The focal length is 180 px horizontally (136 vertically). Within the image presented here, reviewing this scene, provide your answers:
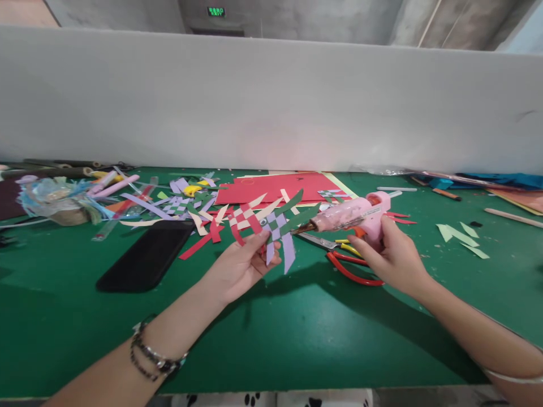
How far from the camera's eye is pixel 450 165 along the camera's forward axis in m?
0.574

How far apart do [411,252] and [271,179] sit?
1.501ft

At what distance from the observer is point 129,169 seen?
62.5 centimetres

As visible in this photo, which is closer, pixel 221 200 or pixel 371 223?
pixel 371 223

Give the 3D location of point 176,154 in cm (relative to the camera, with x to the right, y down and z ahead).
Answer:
(-35.6, -24.8, 71.0)

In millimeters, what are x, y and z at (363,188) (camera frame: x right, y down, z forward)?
(286, -62, 532)

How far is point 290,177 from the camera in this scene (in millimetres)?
591

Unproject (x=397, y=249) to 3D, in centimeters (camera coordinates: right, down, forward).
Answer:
(13.8, 6.6, 18.5)

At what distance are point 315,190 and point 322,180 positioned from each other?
85mm

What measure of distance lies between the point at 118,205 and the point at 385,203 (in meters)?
0.534

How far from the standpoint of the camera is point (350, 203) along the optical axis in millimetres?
184

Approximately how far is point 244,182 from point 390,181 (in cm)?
47.6

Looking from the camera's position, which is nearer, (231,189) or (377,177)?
(231,189)

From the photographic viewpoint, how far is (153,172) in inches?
24.01

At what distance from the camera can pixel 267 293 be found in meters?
0.255

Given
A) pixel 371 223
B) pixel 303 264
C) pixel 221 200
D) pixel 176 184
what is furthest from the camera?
pixel 176 184

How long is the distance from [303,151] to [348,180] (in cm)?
20.0

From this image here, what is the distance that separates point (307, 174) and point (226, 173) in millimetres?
273

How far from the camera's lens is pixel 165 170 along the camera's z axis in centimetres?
61.4

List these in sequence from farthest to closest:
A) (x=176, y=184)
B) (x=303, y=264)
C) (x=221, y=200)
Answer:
1. (x=176, y=184)
2. (x=221, y=200)
3. (x=303, y=264)

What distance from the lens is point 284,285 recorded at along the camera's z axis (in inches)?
10.42

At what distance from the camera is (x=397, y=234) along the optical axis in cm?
19.0

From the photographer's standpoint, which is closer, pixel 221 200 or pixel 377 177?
pixel 221 200
